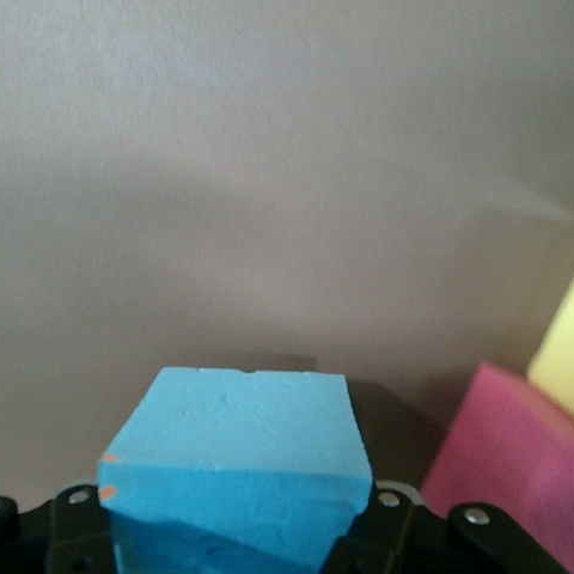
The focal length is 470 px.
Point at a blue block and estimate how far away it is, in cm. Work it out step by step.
Position in the image: (237, 471)
Edges: (99, 470), (370, 470)
Size in the image = 370 - 99 = 271 px
Actual size: about 6.0 cm
Distance from the camera = focal length * actual size / size in the image = 470 * 6.0 / 271 = 10.4 cm
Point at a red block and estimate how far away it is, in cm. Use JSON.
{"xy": [513, 453], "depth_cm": 14.0}
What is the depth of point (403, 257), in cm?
16.9
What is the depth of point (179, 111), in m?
0.17
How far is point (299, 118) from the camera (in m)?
0.16
